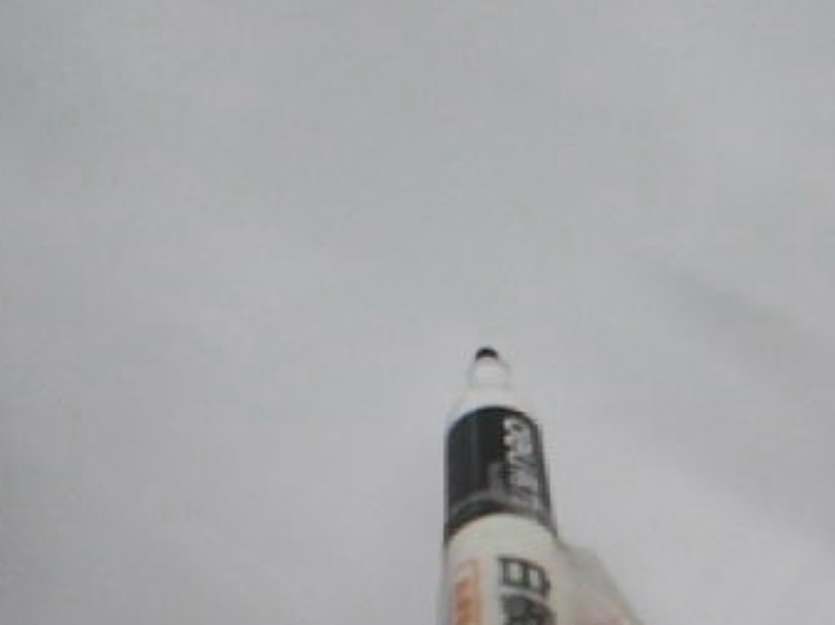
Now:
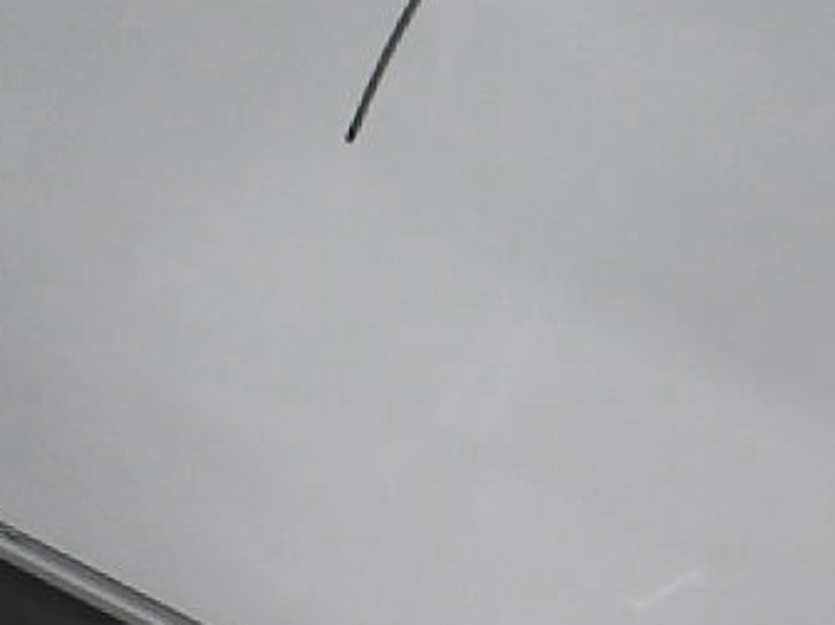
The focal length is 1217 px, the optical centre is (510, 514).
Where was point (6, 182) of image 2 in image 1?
[201, 514]
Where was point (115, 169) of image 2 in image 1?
[318, 525]
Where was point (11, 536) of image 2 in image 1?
out of view
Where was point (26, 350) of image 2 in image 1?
out of view
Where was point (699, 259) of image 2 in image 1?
out of view
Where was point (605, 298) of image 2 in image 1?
out of view
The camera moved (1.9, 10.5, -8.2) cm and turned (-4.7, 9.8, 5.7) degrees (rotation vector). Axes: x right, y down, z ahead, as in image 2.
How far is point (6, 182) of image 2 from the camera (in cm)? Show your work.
Match in image 1: (201, 514)
Lens distortion: small
With the camera's turn undone = (201, 514) rotated by (4.7, -9.8, -5.7) degrees = (-37, 454)
Disparity in y = 454 - 182 = 272 px
Pixels from centre = 454 - 514 = -60 px
Depth = (focal length * move down - pixels from centre * move ahead) / disparity = (1217 * 10.5 - (-60) * (-8.2)) / 272 = (12778.5 - 492) / 272 = 12286.5 / 272 = 45.2 cm
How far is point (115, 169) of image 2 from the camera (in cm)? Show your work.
Match in image 1: (318, 525)
Lens distortion: small
With the camera's turn undone = (318, 525) rotated by (4.7, -9.8, -5.7) degrees = (93, 454)
Disparity in y = 454 - 169 = 285 px
Pixels from centre = 454 - 514 = -60 px
Depth = (focal length * move down - pixels from centre * move ahead) / disparity = (1217 * 10.5 - (-60) * (-8.2)) / 285 = (12778.5 - 492) / 285 = 12286.5 / 285 = 43.1 cm
